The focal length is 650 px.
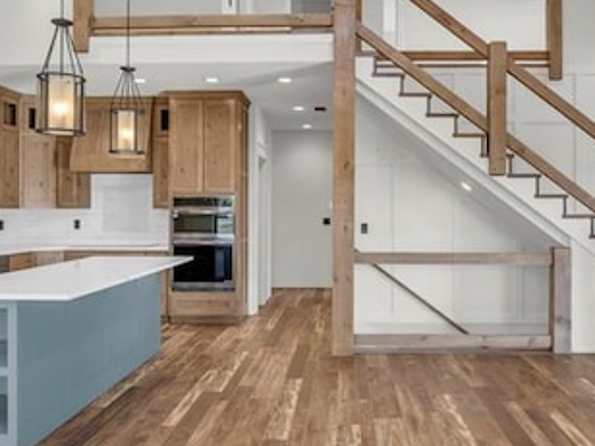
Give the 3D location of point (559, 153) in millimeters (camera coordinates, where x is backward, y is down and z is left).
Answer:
(-6898, -754, -2839)

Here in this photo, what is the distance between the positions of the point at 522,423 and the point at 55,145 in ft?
20.0

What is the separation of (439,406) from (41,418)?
238 cm

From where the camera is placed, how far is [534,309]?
690 centimetres

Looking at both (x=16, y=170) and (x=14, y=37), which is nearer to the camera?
(x=14, y=37)

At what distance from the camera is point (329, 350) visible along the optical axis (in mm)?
6013

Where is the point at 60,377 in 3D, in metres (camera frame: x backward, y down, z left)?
(-3.89, 0.89, 1.37)

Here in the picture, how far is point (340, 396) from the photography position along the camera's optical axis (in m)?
4.48

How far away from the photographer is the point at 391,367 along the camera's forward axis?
532cm

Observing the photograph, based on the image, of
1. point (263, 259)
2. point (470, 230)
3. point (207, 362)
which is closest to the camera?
point (207, 362)

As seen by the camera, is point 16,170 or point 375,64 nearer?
point 375,64

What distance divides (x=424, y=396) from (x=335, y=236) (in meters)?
1.74

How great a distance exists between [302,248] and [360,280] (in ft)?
11.7

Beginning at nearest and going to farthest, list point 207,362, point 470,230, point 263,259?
point 207,362
point 470,230
point 263,259

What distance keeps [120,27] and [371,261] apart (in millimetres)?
3083

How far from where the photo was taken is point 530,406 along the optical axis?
13.7ft

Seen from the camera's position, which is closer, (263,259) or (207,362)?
(207,362)

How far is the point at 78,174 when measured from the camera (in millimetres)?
7925

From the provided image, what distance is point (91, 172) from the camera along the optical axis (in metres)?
7.73

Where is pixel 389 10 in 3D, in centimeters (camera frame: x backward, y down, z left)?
(-883, -293, -127)

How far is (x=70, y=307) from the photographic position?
13.3ft

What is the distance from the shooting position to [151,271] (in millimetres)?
4633

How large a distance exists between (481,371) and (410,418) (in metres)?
1.39
